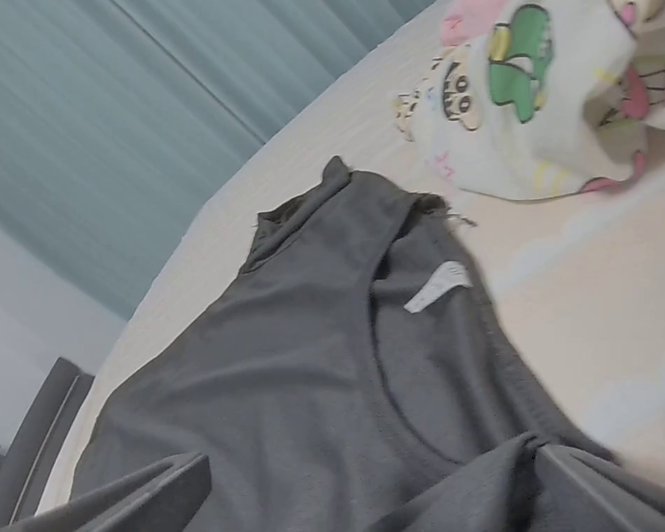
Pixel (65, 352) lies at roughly 1.94 metres from the camera.
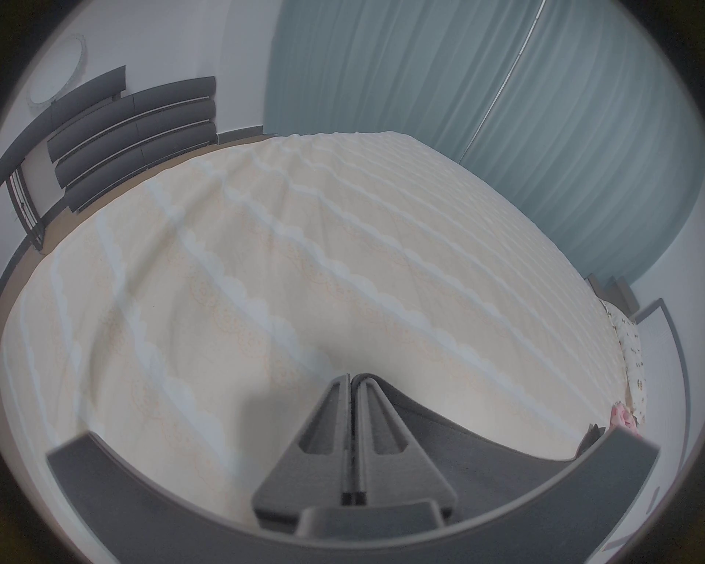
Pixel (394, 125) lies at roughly 1.02 metres from the camera.
